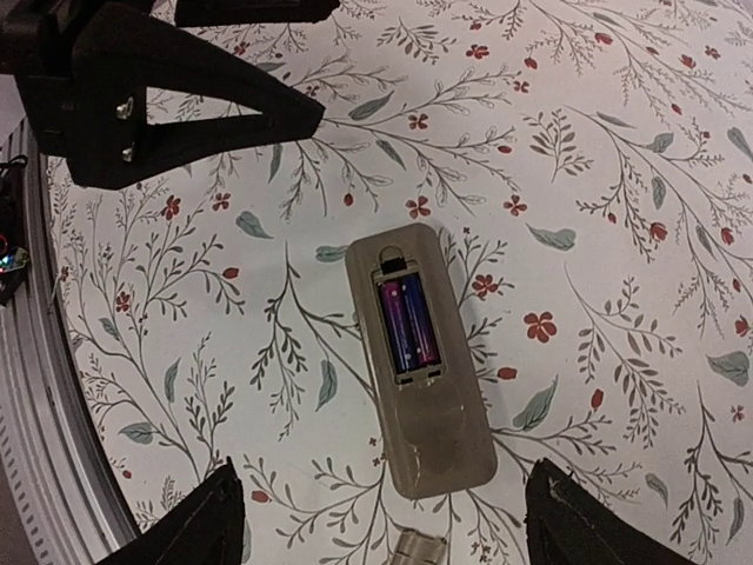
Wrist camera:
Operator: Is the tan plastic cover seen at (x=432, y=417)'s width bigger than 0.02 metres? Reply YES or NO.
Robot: YES
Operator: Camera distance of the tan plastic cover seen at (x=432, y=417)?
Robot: Looks like 169 millimetres.
